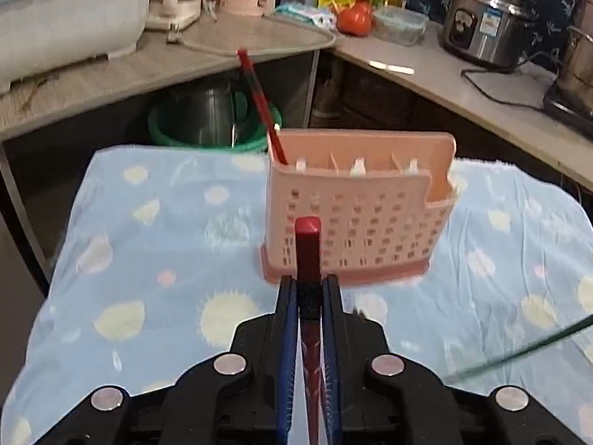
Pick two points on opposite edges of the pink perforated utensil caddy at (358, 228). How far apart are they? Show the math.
Physical size ≈ 15.7 cm
Edges: (357, 283), (361, 131)
Size in pixels = √((361 − 357)² + (283 − 131)²) = 152 px
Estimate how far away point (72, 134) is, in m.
0.902
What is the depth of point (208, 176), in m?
0.496
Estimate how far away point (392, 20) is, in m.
0.999
